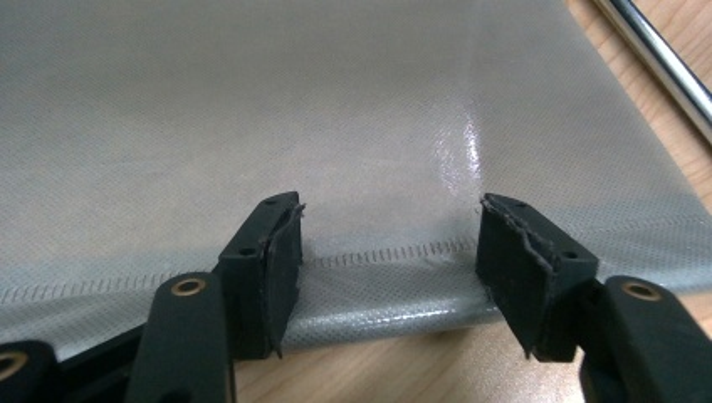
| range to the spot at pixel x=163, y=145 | 12.8 centimetres |
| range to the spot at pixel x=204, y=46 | 15.6 centimetres |
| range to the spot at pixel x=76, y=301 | 8.9 centimetres |
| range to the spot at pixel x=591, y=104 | 15.1 centimetres |
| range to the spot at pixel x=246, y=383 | 9.2 centimetres |
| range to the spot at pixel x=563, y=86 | 15.8 centimetres |
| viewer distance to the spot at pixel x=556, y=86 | 15.7 centimetres |
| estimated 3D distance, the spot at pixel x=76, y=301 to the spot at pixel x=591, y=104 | 19.0 centimetres |
